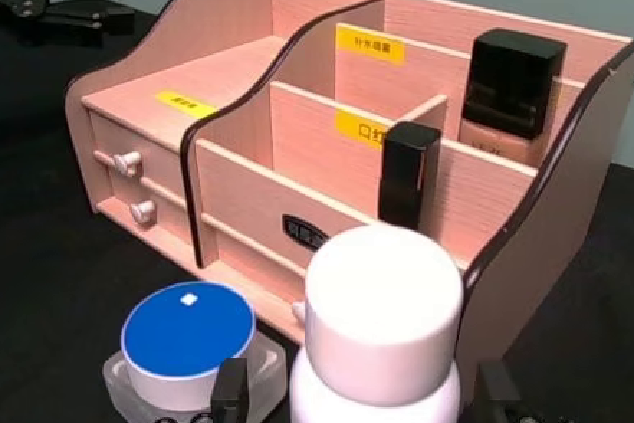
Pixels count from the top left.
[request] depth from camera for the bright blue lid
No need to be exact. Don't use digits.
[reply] two hundred twenty-nine millimetres
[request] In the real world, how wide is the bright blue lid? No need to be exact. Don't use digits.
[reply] fifty-two millimetres
